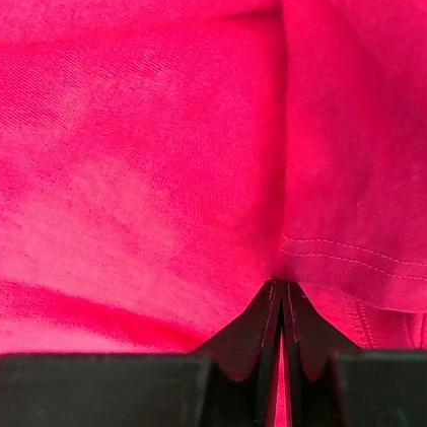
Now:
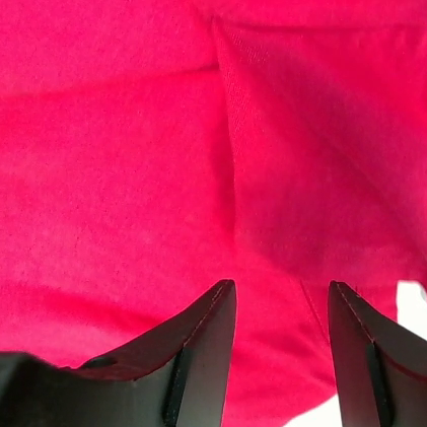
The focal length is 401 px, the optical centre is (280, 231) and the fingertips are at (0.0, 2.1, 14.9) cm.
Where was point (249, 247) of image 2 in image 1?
[298, 257]
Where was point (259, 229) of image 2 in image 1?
[313, 236]
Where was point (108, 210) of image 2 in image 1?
[118, 202]
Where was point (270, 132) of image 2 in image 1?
[345, 111]
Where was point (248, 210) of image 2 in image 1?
[302, 212]
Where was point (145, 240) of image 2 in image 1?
[165, 241]
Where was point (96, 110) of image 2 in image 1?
[102, 69]
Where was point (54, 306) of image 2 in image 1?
[54, 310]
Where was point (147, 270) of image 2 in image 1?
[166, 275]
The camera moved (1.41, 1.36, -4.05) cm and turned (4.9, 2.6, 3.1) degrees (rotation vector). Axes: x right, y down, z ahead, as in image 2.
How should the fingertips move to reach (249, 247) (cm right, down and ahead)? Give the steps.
Match in image 1: (298, 257)
Lens distortion: small
Corrected for the turn = (298, 257) rotated by (-4.9, -2.6, -3.1) degrees = (282, 291)
Parallax in y = 291 - 247 = 44 px
Pixels from centre = 291 - 231 = 60 px
Depth = (focal length · move down - pixels from centre · move ahead) / parallax = (401 · 1.36 - 60 · (-4.05)) / 44 = (545.36 - (-243)) / 44 = 788.36 / 44 = 17.9 cm
Right of the camera = (x - centre x) · depth / focal length = (249 - 280) · 17.9 / 401 = -1.4 cm
Down from the camera = (y - centre y) · depth / focal length = (247 - 231) · 17.9 / 401 = 0.7 cm
Offset = (right, down, depth) - fingertips = (-1.4, 0.7, 17.9) - (0.0, 2.1, 14.9) = (-1.4, -1.4, 3.0) cm
Between the fingers? no
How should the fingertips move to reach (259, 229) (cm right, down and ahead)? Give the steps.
Match in image 1: (313, 236)
Lens distortion: small
Corrected for the turn = (313, 236) rotated by (-4.9, -2.6, -3.1) degrees = (296, 269)
Parallax in y = 269 - 229 = 40 px
Pixels from centre = 269 - 231 = 38 px
Depth = (focal length · move down - pixels from centre · move ahead) / parallax = (401 · 1.36 - 38 · (-4.05)) / 40 = (545.36 - (-153.9)) / 40 = 699.26 / 40 = 17.5 cm
Right of the camera = (x - centre x) · depth / focal length = (259 - 280) · 17.5 / 401 = -0.9 cm
Down from the camera = (y - centre y) · depth / focal length = (229 - 231) · 17.5 / 401 = -0.1 cm
Offset = (right, down, depth) - fingertips = (-0.9, -0.1, 17.5) - (0.0, 2.1, 14.9) = (-0.9, -2.2, 2.6) cm
Between the fingers? no
